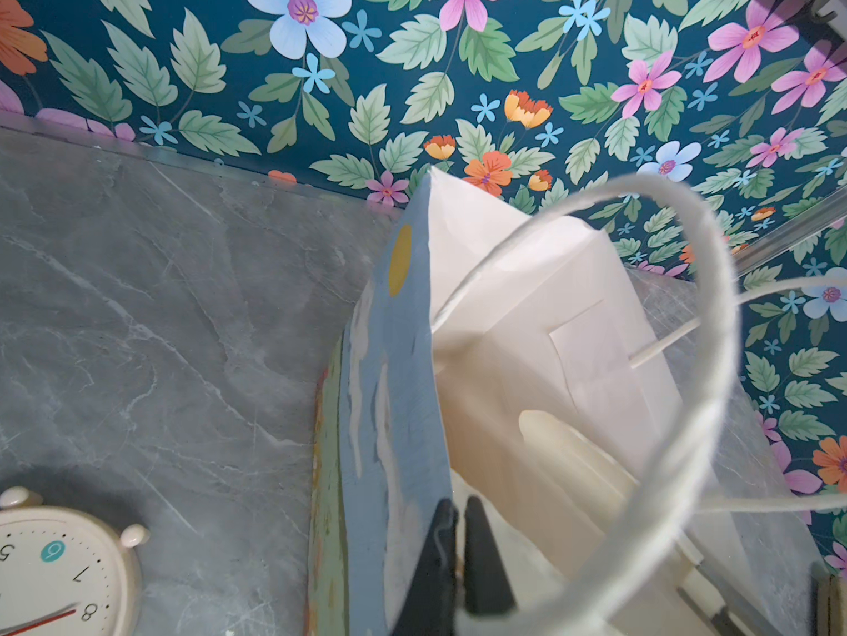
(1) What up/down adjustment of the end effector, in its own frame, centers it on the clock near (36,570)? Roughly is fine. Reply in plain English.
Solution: Shift 6 inches down to line up.
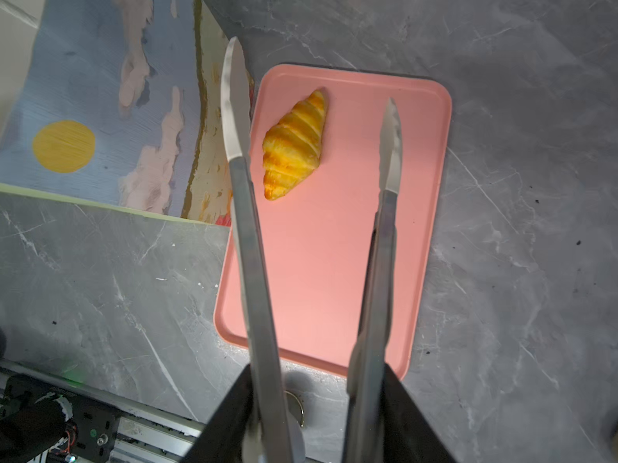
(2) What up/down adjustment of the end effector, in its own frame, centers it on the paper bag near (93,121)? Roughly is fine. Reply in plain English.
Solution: Shift 3 inches up to line up.
